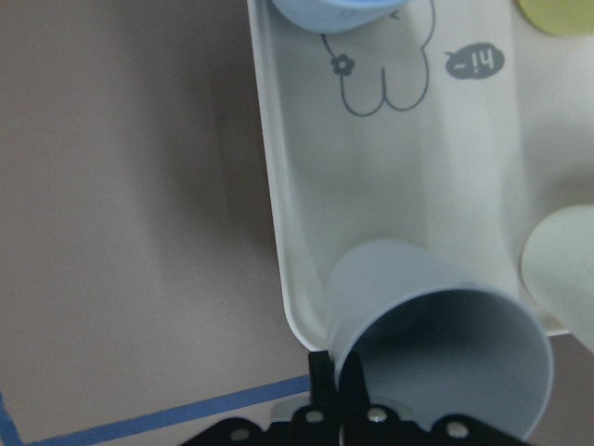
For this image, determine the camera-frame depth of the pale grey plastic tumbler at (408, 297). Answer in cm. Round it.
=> 15 cm
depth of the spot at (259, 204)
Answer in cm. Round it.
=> 21 cm
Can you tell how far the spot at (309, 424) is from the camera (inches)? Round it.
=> 4 in
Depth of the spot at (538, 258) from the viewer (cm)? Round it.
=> 20 cm
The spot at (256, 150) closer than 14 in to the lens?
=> yes
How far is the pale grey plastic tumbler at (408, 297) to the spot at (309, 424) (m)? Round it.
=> 0.06 m
